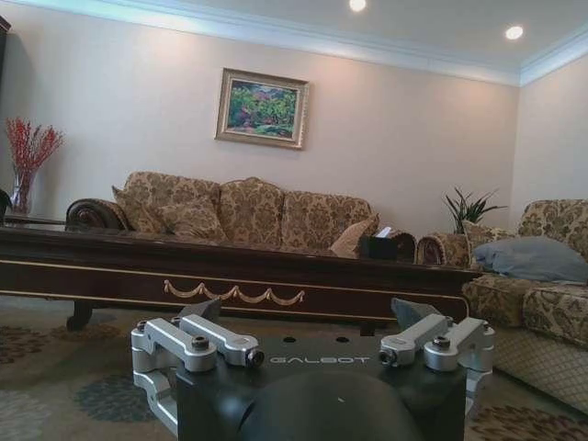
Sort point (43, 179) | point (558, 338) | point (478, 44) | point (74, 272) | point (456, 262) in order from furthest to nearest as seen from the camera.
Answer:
point (478, 44)
point (43, 179)
point (456, 262)
point (558, 338)
point (74, 272)

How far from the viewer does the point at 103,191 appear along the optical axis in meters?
3.126

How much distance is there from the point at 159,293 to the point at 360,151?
2.736 m

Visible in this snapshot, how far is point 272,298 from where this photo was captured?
47.53 inches

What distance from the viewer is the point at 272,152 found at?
3.363 metres

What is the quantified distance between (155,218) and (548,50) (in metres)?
3.841

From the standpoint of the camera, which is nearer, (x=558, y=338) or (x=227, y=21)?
(x=558, y=338)

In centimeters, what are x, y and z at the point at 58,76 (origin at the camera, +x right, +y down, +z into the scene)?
(-202.0, -128.2, 310.9)

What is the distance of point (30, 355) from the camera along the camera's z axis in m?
1.417

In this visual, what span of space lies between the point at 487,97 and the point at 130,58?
351.6 centimetres

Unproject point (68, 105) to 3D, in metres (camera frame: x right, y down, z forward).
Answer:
(-1.935, -1.035, 3.116)

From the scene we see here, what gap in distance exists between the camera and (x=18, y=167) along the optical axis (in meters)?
2.868

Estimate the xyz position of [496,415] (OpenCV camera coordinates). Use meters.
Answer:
(0.746, 0.695, 1.287)

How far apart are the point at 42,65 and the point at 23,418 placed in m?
3.174

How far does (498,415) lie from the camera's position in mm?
1288

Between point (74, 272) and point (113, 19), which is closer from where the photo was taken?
point (74, 272)

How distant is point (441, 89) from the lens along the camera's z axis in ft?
11.875

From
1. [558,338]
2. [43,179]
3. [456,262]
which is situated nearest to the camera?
[558,338]

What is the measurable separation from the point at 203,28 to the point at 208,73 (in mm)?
433

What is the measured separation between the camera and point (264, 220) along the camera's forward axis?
3.009 metres

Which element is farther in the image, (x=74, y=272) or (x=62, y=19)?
(x=62, y=19)

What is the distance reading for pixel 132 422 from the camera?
1.021 m

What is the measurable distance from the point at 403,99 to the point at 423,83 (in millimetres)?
277
